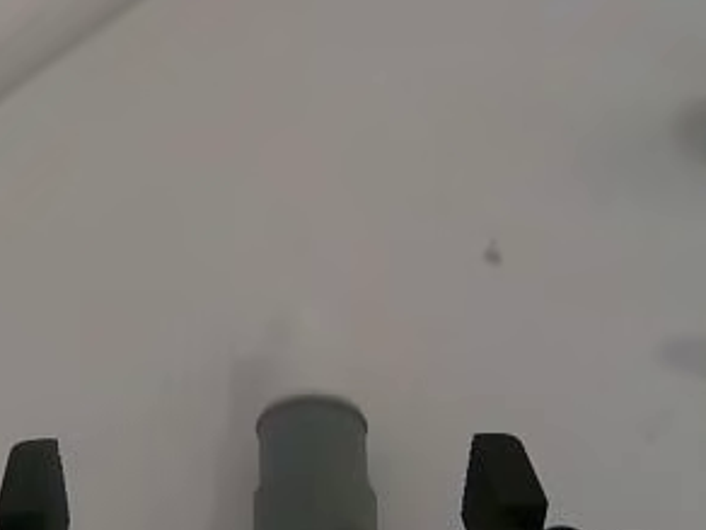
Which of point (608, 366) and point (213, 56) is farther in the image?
point (213, 56)

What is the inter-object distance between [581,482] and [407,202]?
0.098 m

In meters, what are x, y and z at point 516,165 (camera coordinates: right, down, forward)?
(0.047, -0.028, 0.292)

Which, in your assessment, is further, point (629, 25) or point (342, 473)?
point (629, 25)

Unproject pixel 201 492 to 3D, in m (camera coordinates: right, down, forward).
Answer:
(-0.036, 0.054, 0.222)

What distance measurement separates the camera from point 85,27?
35.8 cm

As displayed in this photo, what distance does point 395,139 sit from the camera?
300 mm

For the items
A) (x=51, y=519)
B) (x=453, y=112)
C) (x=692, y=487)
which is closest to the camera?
(x=51, y=519)

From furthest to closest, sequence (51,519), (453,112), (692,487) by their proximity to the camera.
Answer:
(453,112) > (692,487) > (51,519)

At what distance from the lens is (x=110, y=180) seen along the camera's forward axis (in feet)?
0.981

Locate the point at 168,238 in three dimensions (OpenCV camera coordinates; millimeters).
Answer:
(-55, -8, 279)

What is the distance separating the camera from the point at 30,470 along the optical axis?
151mm

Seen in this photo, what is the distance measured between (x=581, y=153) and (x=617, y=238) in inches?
1.36

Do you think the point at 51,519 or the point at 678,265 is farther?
the point at 678,265

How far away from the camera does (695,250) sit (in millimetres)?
268

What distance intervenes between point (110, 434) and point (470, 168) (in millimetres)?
131

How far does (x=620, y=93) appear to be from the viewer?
1.025 feet

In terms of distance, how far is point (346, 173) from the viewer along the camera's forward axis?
29.0 centimetres

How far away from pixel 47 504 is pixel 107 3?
263 mm

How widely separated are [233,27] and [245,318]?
0.132 metres

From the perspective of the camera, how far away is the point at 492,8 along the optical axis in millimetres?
342

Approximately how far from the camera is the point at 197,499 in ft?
0.724

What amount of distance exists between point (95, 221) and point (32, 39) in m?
0.099
